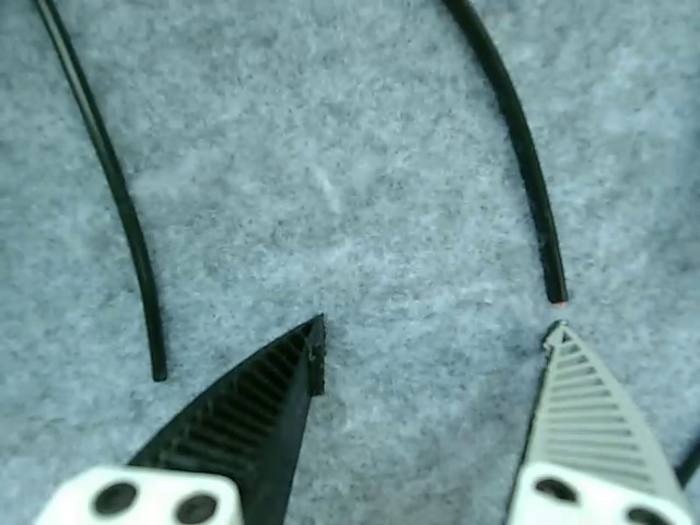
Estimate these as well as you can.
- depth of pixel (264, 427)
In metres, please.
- 0.092 m, roughly.
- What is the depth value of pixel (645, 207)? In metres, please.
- It's 0.117 m away.
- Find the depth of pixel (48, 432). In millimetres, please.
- The camera is 124 mm from pixel (48, 432).
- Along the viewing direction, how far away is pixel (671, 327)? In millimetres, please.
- That's 122 mm.
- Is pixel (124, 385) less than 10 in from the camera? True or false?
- True.
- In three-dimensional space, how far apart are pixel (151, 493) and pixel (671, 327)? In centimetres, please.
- It comes to 12.0 cm.
